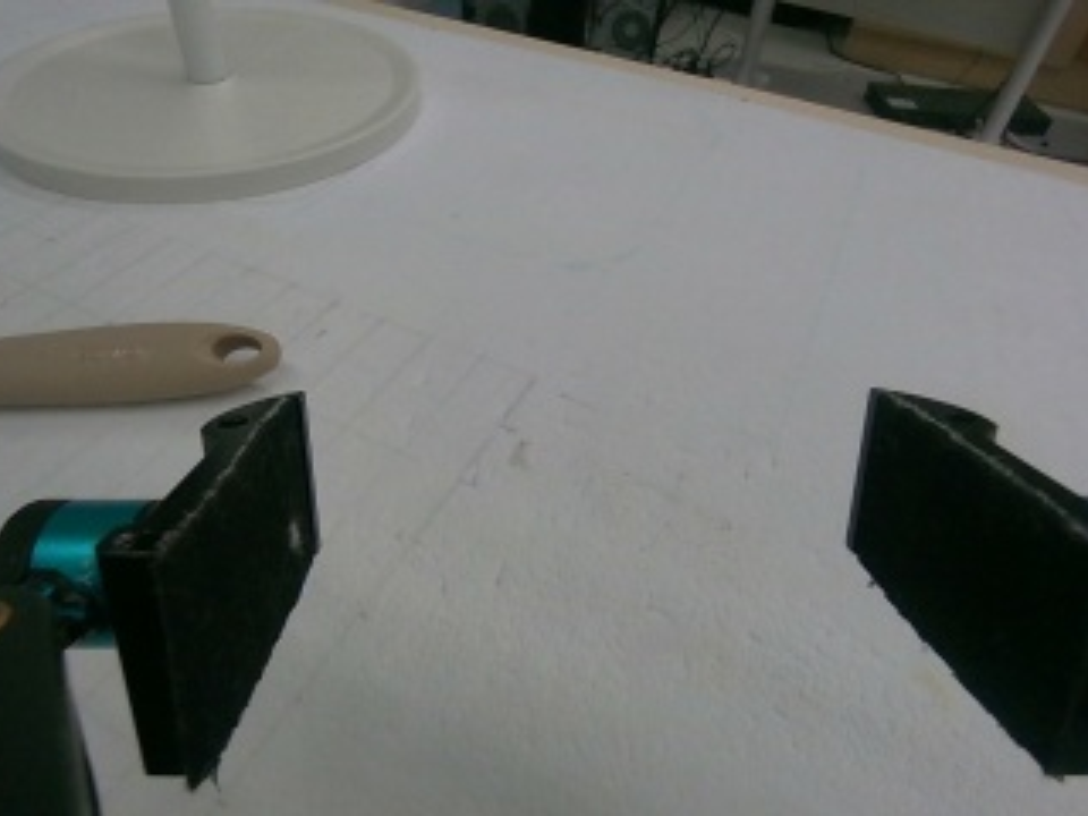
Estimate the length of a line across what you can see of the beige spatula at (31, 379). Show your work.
True size ≈ 2.1 cm
Edges: (30, 336), (33, 407)
Size in pixels = √((33 − 30)² + (407 − 336)²) = 71 px
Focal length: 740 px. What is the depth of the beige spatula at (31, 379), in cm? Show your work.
Depth = focal length × true size ÷ size in pixels = 740 × 2.1 ÷ 71 = 21.9 cm
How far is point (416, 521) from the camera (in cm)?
19.4
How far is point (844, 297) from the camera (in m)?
0.274
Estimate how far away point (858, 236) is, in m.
0.306
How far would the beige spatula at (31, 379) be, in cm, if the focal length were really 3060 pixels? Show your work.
Depth = focal length × true size ÷ size in pixels = 3060 × 2.1 ÷ 71 = 90.5 cm
